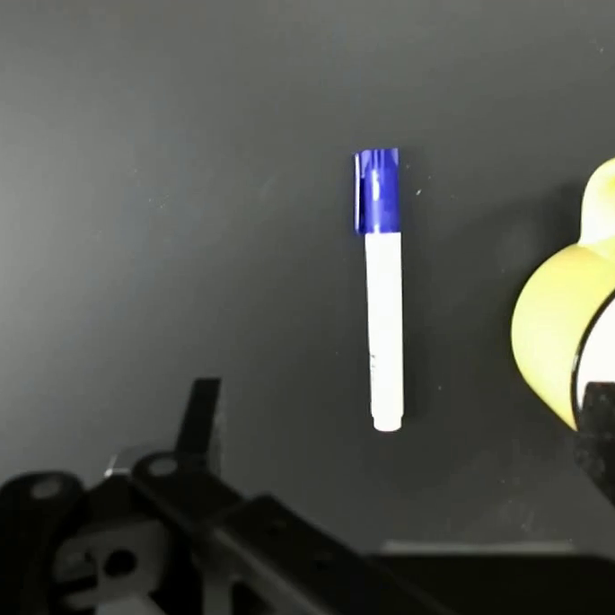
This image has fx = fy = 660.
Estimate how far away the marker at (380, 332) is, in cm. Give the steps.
Physical size: about 13.3 cm
Opposite edges: (375, 149), (383, 431)
Size in pixels = sqrt((383 - 375)^2 + (431 - 149)^2) = 282 px
Distance from the camera = focal length * physical size / size in pixels = 660 * 13.3 / 282 = 31.1 cm
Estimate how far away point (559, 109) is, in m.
0.30
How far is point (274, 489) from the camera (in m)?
0.34
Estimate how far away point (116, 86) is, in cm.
29.6
